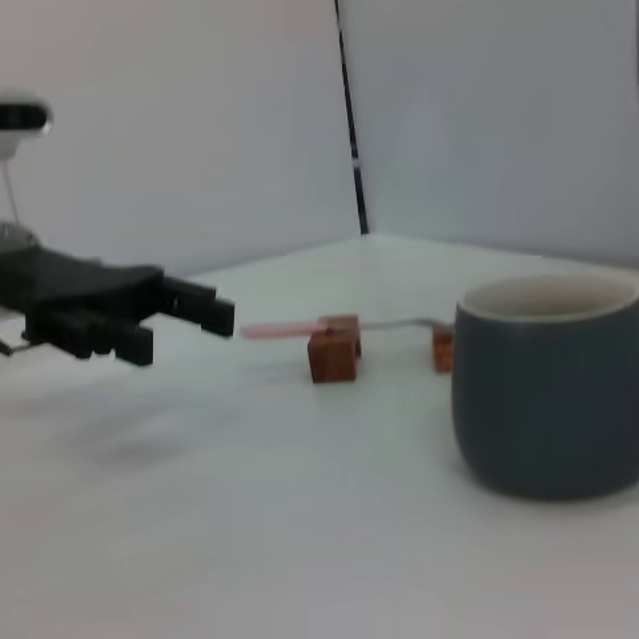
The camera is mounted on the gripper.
Question: gripper aperture needed for the wooden block near (332, 352)? Spell it out.
Answer: Three centimetres.

Question: Of the two, the wooden block near (332, 352) and the cup near (559, 406), which is closest to the camera?
Answer: The cup.

